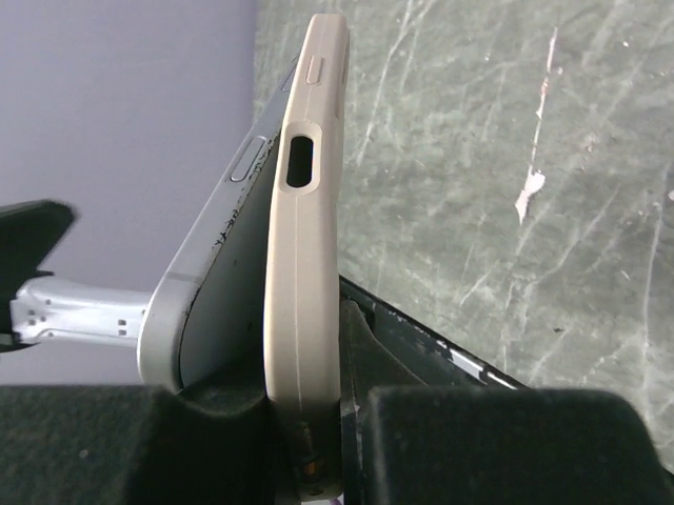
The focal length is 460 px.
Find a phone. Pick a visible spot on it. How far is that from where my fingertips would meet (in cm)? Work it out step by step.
Where the fingertips would meet: pixel (326, 307), depth ≈ 14.9 cm
Phone: pixel (303, 274), depth ≈ 8.0 cm
Forward = object depth − fingertip depth = 8.0 − 14.9 = -6.9 cm
Right of the fingertips ≈ -0.1 cm
Down from the fingertips ≈ -1.5 cm
Distance = √(forward² + right² + down²) = √((-6.9)² + (-0.1)² + (-1.5)²) = 7.1 cm
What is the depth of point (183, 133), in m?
0.67
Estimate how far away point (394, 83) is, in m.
0.39
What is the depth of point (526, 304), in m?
0.29
